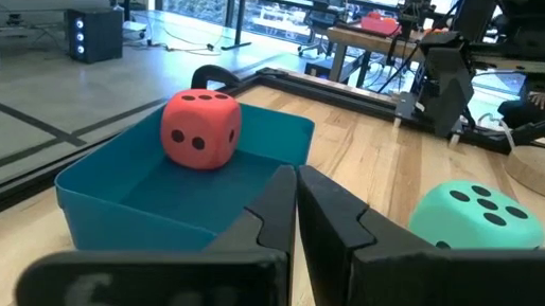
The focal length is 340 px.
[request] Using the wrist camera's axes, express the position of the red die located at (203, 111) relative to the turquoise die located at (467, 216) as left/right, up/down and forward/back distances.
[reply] 24.0cm to the left, 9.0cm up and 11.0cm forward.
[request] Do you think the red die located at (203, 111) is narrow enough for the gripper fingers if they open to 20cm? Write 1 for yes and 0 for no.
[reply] 1
